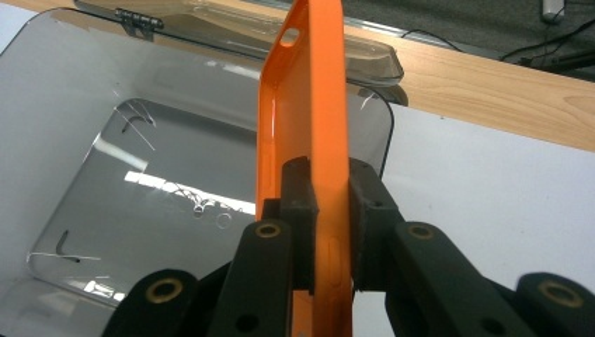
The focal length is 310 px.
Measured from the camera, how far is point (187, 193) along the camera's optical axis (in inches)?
9.77

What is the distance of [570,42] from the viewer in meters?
1.08

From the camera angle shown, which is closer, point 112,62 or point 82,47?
point 82,47

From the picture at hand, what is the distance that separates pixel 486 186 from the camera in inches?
10.07

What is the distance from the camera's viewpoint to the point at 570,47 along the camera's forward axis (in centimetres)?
107.8

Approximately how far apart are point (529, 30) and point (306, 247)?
1453 mm

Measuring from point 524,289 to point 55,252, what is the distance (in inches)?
11.30

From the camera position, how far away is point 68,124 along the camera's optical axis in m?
0.25

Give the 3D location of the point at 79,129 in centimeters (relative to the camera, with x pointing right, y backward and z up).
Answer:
(-18.9, -26.4, 3.4)

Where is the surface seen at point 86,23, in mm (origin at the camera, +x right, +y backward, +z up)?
(-147, -212, 102)

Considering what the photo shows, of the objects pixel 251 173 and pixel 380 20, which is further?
pixel 380 20

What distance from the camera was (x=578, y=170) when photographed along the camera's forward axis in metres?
0.26

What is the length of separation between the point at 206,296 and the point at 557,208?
0.30m

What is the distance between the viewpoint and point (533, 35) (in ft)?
3.64

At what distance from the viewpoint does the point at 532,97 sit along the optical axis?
0.31m

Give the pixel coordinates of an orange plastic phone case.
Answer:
[309,106]

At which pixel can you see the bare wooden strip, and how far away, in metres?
[491,84], 0.312 metres

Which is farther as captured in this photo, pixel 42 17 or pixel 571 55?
pixel 571 55

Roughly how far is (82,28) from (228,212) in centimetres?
17.2
